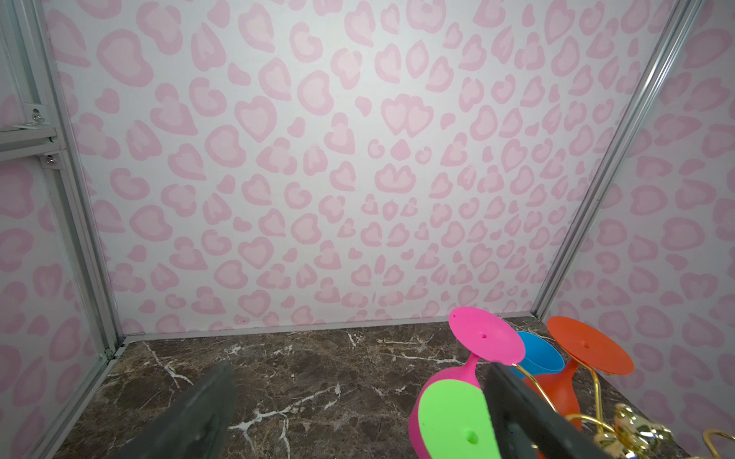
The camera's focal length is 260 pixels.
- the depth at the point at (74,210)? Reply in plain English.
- Its depth is about 43.8 centimetres.
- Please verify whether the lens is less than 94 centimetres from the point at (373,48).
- Yes.
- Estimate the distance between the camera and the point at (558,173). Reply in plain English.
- Around 69.4 centimetres.
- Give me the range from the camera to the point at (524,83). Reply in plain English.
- Somewhere near 58.3 centimetres.
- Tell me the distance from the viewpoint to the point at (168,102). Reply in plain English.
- Roughly 44.0 centimetres from the viewpoint.
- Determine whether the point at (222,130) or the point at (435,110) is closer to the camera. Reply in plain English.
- It's the point at (222,130).
